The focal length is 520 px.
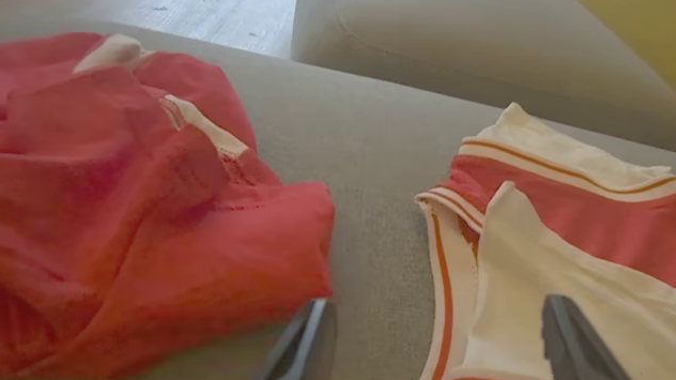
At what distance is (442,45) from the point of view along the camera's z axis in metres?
0.641

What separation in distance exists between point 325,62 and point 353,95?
0.948ft

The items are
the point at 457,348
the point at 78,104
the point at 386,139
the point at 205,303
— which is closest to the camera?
the point at 205,303

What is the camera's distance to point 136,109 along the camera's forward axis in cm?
23.8

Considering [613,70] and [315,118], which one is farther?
[613,70]

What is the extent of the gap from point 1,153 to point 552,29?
78.9 cm

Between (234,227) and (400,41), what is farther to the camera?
(400,41)

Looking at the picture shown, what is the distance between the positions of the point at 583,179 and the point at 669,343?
0.131 metres

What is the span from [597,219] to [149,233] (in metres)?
0.237

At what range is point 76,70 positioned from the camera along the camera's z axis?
269 millimetres

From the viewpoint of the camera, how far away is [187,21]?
145.6 cm

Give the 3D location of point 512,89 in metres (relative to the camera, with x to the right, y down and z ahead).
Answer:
(0.215, -0.125, 0.638)

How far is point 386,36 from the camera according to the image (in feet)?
2.097

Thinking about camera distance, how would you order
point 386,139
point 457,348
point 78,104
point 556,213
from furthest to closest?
point 386,139
point 556,213
point 78,104
point 457,348

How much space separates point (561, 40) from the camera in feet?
2.478

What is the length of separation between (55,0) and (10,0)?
0.292ft

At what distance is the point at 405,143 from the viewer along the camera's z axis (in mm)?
336

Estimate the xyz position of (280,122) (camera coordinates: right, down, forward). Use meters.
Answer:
(-0.032, -0.039, 0.329)

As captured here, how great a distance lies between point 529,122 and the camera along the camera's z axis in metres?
0.412

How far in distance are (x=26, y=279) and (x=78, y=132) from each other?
0.072 meters

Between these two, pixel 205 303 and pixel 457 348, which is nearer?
pixel 205 303

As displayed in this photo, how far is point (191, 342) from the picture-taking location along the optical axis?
178 mm

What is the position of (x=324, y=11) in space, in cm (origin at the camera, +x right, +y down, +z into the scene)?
(-1.2, -22.4, 71.1)
